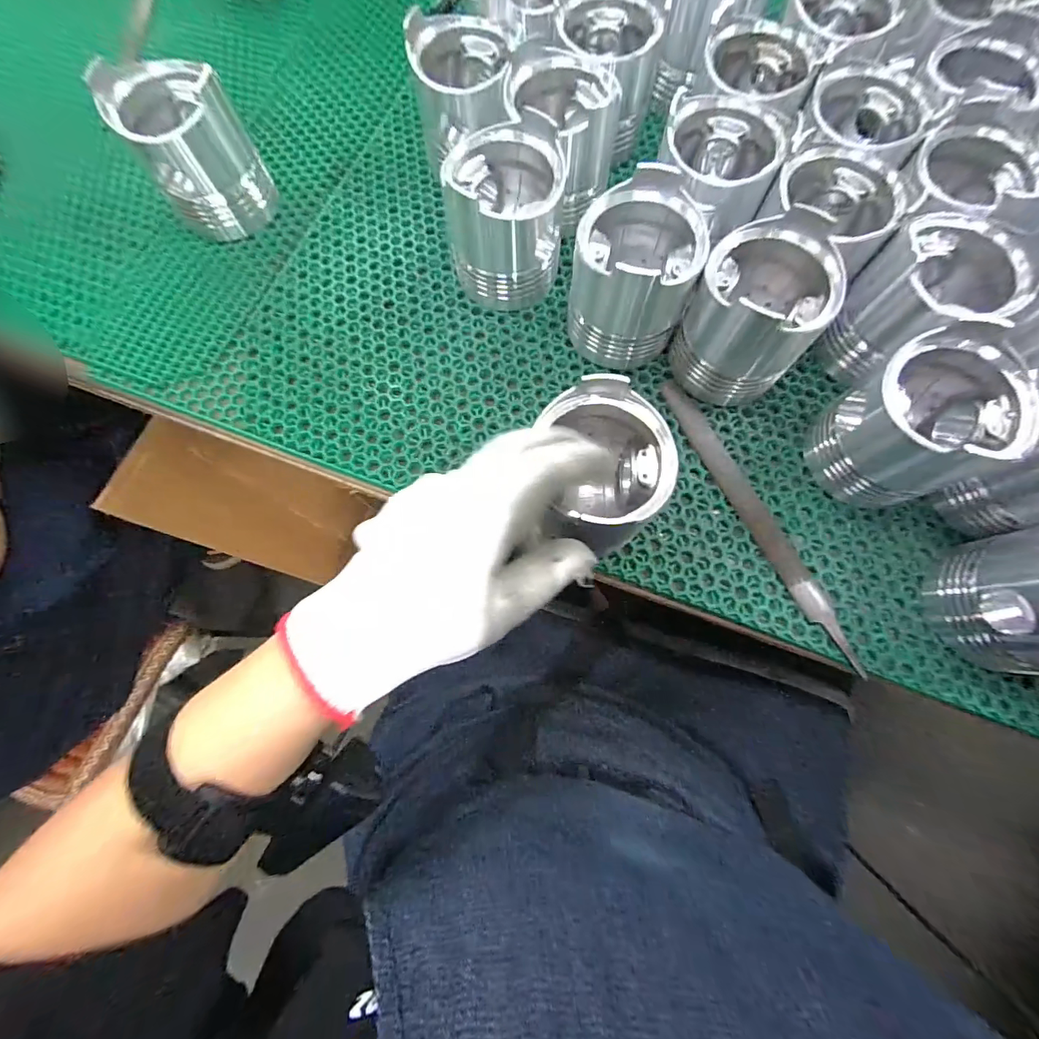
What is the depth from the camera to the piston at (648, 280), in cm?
32.4
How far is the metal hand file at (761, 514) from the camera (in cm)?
32.1
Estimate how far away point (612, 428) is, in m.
0.25
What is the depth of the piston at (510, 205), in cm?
34.2
